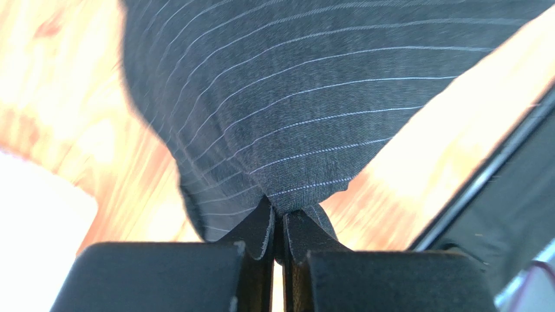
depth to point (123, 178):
12.5in
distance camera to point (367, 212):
13.2in
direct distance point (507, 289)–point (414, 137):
9.7in
